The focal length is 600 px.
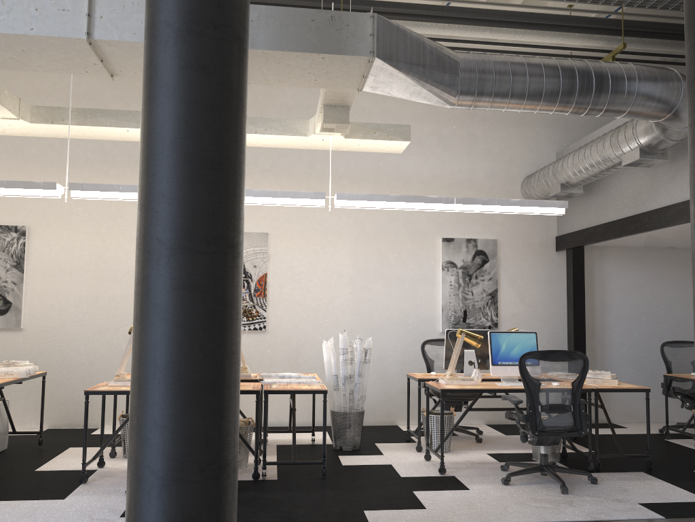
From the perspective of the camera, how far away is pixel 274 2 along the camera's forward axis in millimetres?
6024

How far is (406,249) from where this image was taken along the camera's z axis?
7568 mm

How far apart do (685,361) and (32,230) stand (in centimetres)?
795

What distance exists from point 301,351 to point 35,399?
121 inches

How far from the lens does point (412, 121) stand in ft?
25.3

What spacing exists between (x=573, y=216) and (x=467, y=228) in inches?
50.6

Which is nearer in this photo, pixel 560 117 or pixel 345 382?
pixel 345 382

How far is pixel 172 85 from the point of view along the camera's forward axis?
286 centimetres

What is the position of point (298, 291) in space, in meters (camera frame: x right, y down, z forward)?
(-0.60, 0.26, 7.37)

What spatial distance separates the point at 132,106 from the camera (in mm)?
7282

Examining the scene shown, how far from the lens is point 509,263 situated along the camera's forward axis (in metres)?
7.72

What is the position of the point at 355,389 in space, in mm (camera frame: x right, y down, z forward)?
(78, 1183, 6001)

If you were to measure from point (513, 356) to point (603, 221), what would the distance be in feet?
7.17

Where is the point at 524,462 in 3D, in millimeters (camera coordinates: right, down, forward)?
(1502, 1631, 5114)

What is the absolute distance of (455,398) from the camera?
6533 mm

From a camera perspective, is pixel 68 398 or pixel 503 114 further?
pixel 503 114

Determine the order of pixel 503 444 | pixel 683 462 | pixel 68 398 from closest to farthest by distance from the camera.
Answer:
pixel 683 462, pixel 503 444, pixel 68 398

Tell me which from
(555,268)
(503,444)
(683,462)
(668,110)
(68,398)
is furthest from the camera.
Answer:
(555,268)

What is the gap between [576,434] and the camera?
4727 mm

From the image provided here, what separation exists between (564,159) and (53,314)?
609cm

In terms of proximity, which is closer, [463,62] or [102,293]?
[463,62]

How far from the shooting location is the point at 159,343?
2.77 m

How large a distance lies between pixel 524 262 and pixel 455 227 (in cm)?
102
